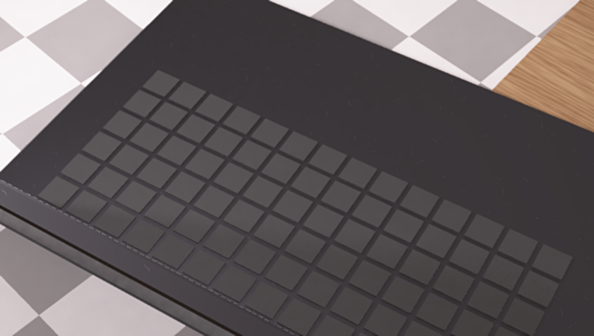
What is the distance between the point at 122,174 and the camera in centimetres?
55.2

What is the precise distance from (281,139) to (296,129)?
0.012m

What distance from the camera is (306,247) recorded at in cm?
52.0

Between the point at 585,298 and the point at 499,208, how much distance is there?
67mm

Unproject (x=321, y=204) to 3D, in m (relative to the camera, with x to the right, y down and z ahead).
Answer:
(0.013, 0.019, 0.539)

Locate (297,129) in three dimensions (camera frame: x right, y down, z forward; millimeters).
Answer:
(0, -22, 572)

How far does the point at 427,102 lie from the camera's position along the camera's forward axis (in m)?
0.586

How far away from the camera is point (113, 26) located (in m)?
0.647

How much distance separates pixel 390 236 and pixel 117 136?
0.166m

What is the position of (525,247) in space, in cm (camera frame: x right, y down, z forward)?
(11.9, 4.1, 52.0)

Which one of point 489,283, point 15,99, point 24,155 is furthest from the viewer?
point 15,99

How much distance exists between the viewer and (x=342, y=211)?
1.758 ft

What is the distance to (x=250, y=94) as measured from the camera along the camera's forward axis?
0.590 metres

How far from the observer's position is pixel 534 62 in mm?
624

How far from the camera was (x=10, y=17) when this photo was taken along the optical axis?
2.141 feet

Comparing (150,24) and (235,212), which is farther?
(150,24)

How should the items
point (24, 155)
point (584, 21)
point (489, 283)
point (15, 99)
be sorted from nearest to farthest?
point (489, 283)
point (24, 155)
point (15, 99)
point (584, 21)

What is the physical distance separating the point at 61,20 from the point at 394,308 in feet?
0.992

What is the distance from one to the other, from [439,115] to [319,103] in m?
0.070

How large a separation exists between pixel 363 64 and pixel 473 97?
0.227 ft

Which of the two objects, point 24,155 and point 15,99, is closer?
point 24,155

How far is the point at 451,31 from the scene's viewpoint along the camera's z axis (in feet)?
2.115
